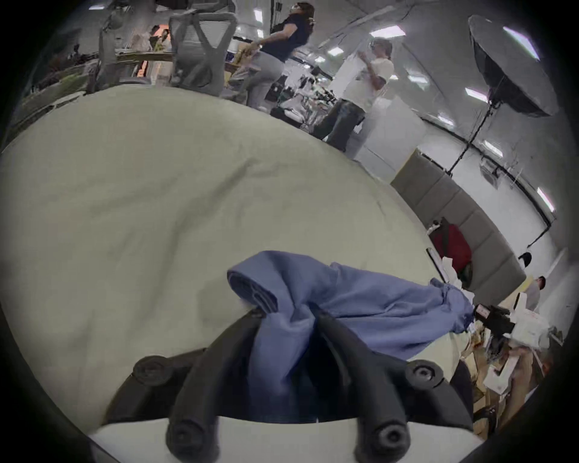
Query: Compared with the point at (332, 98), is the point at (149, 238) closer to the camera? (yes/no)
Result: yes
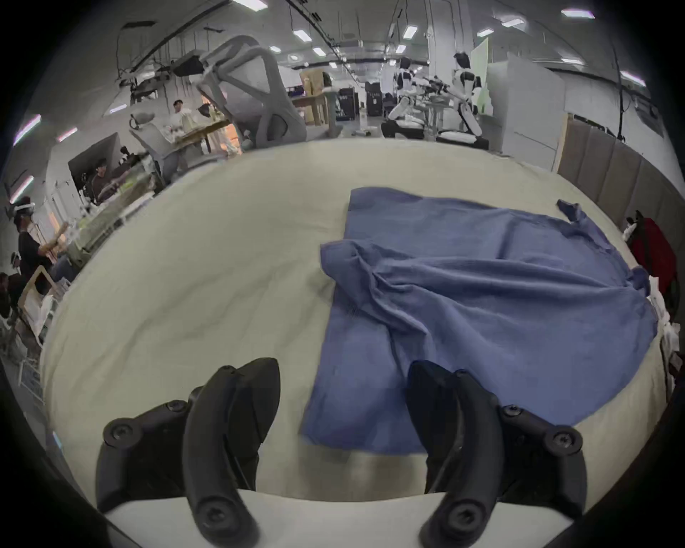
Query: Compared with the point at (465, 139), is the point at (519, 320) closer to the camera? (yes/no)
Result: yes
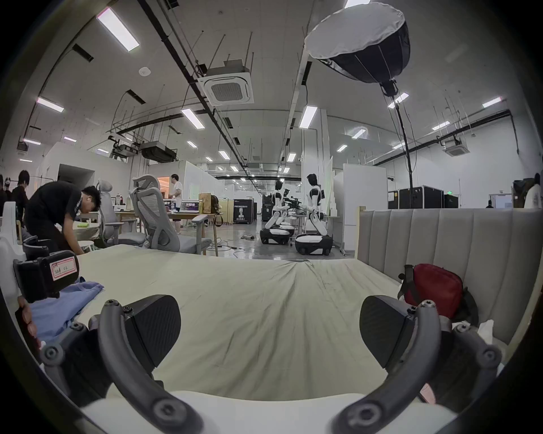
Query: Compared with the point at (345, 243), is the point at (340, 154) closer to the camera? (yes/no)
Result: no
